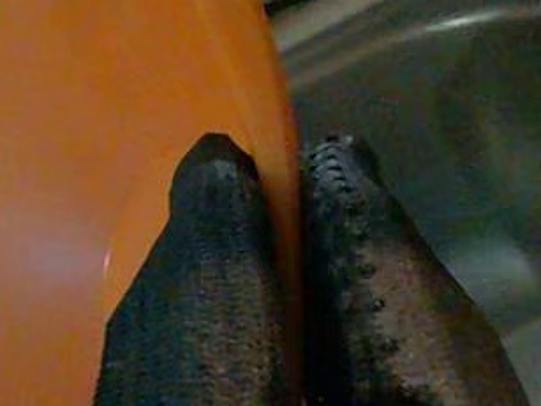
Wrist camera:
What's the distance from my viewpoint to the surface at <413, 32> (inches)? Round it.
Approximately 15 in

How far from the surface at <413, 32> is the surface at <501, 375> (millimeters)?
Approximately 347 mm

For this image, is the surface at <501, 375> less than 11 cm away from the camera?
Yes

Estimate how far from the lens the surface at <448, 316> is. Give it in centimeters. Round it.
Approximately 7 cm

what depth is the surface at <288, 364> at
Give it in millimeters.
Approximately 65 mm

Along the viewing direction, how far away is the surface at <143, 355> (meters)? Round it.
Approximately 0.06 m

